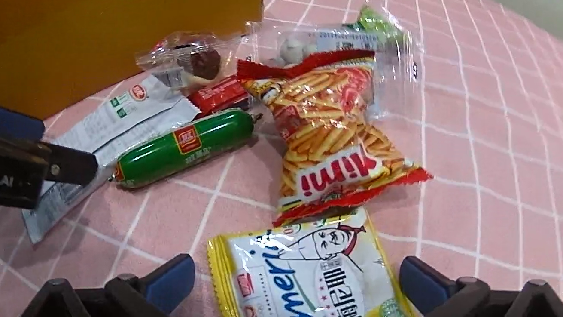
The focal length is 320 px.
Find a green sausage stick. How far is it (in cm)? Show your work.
Pixel: (187, 146)
Opposite edges: (177, 128), (193, 164)
Size in the image = sqrt((193 - 177)^2 + (164 - 128)^2) = 39 px
Real size ≈ 2.2 cm
Depth = focal length * real size / size in the image = 320 * 2.2 / 39 = 18.1 cm
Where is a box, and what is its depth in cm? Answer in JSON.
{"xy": [56, 22], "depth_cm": 14.7}
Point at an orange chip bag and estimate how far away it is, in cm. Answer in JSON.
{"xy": [339, 160], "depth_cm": 14.6}
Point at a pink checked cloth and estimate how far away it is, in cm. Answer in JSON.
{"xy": [537, 189], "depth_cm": 19.1}
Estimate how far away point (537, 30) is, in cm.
35.7
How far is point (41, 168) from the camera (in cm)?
10.2
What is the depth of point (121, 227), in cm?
15.9
